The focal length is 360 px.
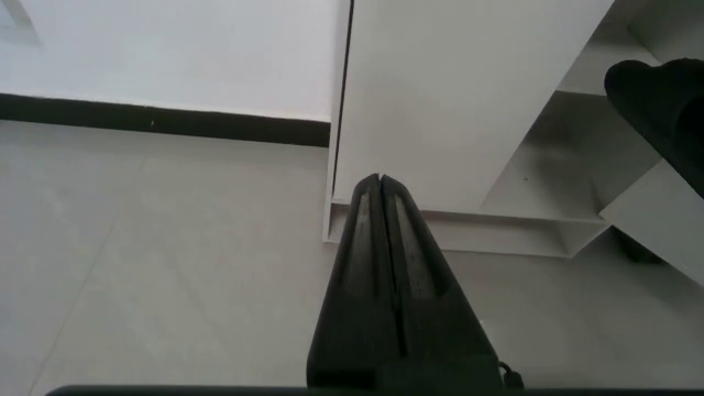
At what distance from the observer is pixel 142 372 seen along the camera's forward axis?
0.582 meters

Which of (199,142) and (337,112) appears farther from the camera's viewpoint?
(199,142)

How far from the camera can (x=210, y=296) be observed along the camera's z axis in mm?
661

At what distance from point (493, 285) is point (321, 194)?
41.3cm

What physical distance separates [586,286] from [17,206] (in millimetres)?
1197

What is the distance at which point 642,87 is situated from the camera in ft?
1.251

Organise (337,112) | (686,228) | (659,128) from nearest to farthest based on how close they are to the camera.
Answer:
1. (659,128)
2. (337,112)
3. (686,228)

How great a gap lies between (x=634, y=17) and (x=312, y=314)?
0.795m

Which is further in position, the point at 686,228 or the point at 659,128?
the point at 686,228

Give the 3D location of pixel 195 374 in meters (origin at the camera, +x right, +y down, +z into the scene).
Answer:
(-0.253, 0.282, 0.587)

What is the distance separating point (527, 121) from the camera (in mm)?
492

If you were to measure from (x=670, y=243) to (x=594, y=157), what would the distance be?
0.200 meters

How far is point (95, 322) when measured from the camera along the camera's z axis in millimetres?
616

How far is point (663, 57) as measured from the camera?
0.582 metres

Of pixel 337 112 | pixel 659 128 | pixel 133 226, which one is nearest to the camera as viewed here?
pixel 659 128

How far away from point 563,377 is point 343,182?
21.38 inches

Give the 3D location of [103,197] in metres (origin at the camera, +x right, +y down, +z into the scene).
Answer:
(-0.516, -0.011, 0.753)

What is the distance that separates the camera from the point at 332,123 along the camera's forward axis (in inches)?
19.18

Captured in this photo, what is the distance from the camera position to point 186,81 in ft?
2.542

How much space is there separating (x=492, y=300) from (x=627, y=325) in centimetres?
28.6

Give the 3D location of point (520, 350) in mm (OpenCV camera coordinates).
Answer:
(324, 280, 677)

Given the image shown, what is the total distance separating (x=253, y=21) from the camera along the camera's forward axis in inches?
26.65
